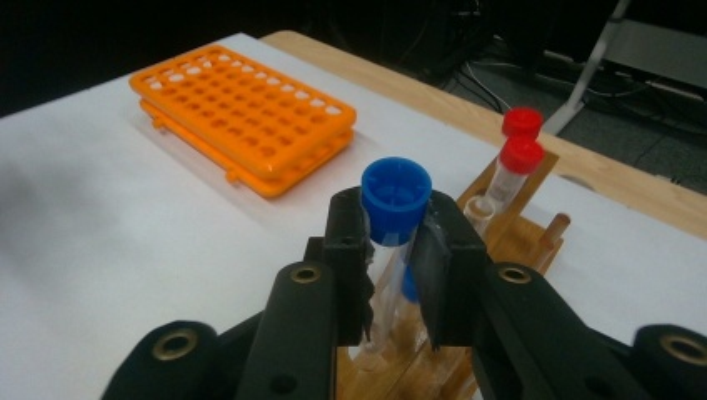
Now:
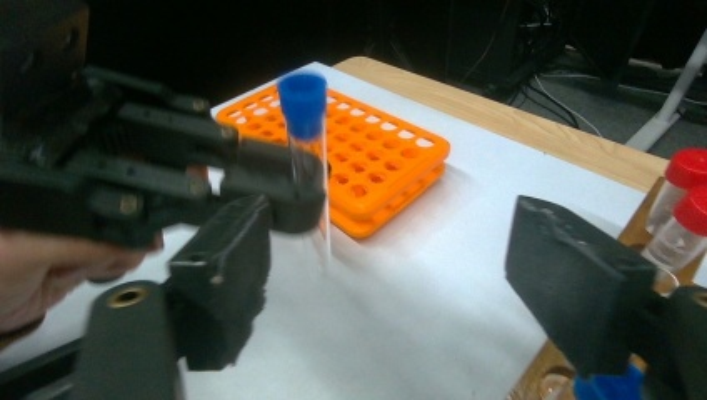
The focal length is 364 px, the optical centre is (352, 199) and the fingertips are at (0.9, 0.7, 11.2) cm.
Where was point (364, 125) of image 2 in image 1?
[279, 93]
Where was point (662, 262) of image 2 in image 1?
[496, 199]
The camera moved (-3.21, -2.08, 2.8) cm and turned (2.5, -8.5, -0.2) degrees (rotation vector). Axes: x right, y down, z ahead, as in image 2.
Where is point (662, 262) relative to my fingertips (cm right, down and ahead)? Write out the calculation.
In image 1: (496, 199)
Lens distortion: small
Corrected for the turn = (496, 199) rotated by (-2.5, 8.5, 0.2) degrees = (563, 216)
Shift in x = 563 - 662 = -99 px
Pixels from centre = 563 - 352 = 211 px
Depth = (focal length * move right - pixels from centre * move ahead) / shift = (364 * (-3.21) - 211 * 2.8) / (-99) = (-1168.44 - 590.8) / (-99) = -1759.24 / (-99) = 17.8 cm
Right of the camera = (x - centre x) * depth / focal length = (662 - 352) * 17.8 / 364 = 15.2 cm
Down from the camera = (y - centre y) * depth / focal length = (262 - 199) * 17.8 / 364 = 3.1 cm
From the fingertips = (right, down, depth) - fingertips = (15.2, 3.1, 17.8) - (0.9, 0.7, 11.2) = (14.3, 2.4, 6.6) cm
Would the fingertips close on that exact spot? no
